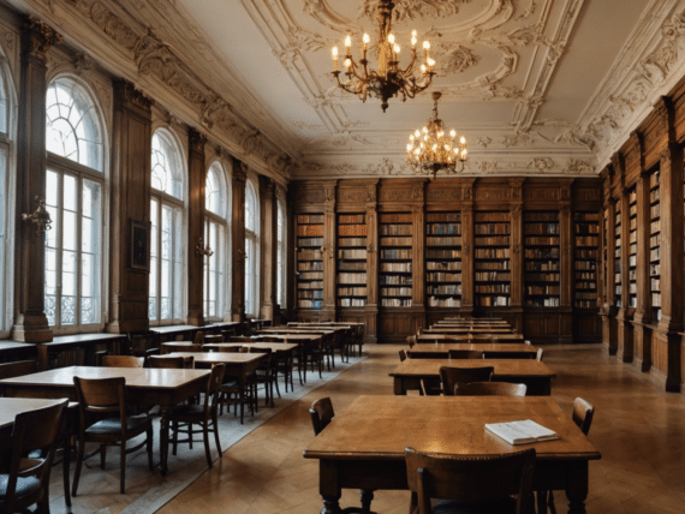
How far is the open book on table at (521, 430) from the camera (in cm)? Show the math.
Opposite edges: (484, 425), (558, 438)
Physical size ≈ 29.4 cm
Size in the image = √((558 − 484)² + (438 − 425)²) = 75 px
Focal length ≈ 560 px
Distance = focal length × physical size ÷ size in the image = 560 × 29.4 ÷ 75 = 219.5 cm
